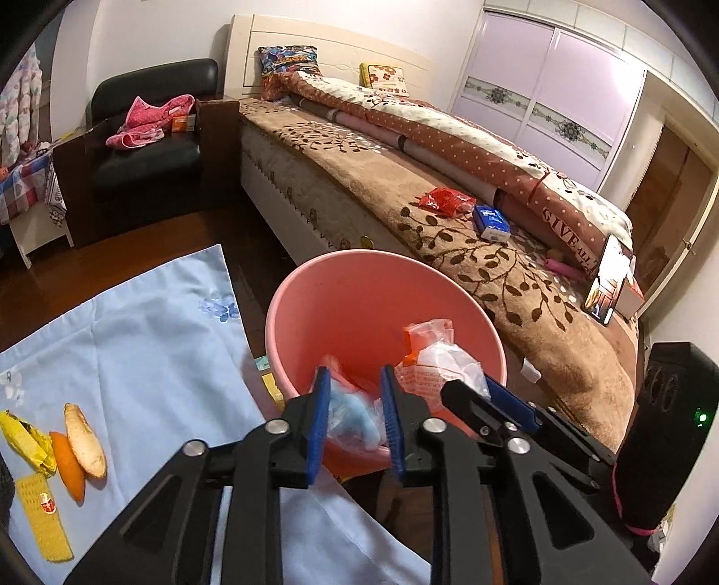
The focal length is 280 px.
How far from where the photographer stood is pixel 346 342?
14.61 inches

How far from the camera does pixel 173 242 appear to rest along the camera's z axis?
3.223ft

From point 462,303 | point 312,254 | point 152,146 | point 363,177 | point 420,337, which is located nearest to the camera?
point 420,337

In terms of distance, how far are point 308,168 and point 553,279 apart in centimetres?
63.1

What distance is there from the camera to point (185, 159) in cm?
91.8

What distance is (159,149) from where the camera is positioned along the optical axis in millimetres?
847

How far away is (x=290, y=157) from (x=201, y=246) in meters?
0.567

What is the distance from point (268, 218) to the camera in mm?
1008

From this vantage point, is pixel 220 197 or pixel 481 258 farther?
pixel 220 197

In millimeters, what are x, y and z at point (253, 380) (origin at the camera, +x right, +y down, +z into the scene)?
(-92, 66, 227)

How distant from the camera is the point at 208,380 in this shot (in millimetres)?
197

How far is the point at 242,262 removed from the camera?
999mm

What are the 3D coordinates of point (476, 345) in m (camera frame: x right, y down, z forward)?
(0.130, 0.044, 0.281)

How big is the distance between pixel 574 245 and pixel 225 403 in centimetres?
58.0

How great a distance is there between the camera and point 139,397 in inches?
6.67

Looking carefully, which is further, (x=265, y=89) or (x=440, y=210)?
(x=265, y=89)

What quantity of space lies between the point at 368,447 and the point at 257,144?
111.7 cm

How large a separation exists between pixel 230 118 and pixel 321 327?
1.155m

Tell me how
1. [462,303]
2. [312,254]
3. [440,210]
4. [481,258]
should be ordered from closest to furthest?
[462,303] → [481,258] → [440,210] → [312,254]

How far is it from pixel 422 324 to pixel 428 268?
0.464ft

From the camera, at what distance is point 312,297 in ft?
0.929

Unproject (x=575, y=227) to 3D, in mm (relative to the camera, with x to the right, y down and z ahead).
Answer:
(399, -142, 376)
